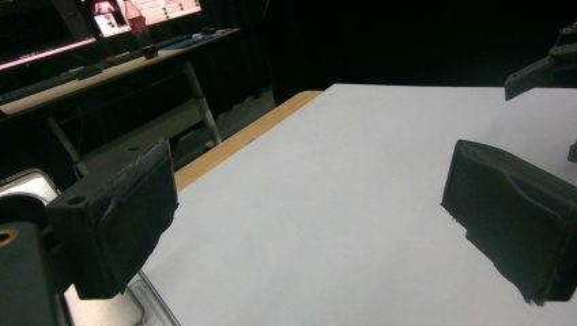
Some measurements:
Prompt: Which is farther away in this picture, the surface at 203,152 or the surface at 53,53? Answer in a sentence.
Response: Comparing the surface at 53,53 and the surface at 203,152, the more distant object is the surface at 203,152.

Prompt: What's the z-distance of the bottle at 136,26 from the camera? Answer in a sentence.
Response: The bottle at 136,26 has a depth from the camera of 3.9 feet.

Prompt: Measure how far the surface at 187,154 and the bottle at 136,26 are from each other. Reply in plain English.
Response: Straight-line distance, the surface at 187,154 to the bottle at 136,26: 3.4 feet.

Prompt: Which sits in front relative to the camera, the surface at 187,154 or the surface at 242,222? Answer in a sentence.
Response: In the depth comparison of the surface at 187,154 and the surface at 242,222, the closer one is the surface at 242,222.

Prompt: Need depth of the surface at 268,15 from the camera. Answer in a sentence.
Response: Along the camera's viewing axis, the surface at 268,15 is 4.6 feet out.

